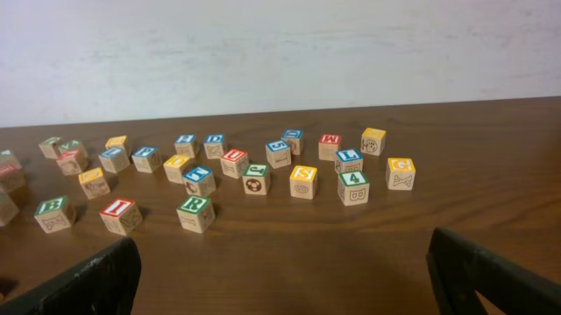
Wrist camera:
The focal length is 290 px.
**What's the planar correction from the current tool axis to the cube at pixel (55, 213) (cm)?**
left: 27.3 cm, down: 13.6 cm

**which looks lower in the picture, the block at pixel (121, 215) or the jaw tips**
the jaw tips

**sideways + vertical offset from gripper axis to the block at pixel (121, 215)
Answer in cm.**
left: 18.2 cm, down: 12.8 cm

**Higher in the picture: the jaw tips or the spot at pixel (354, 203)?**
the spot at pixel (354, 203)

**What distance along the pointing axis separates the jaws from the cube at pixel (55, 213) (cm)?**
21.0 cm

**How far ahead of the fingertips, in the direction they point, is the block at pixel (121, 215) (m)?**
0.196 m

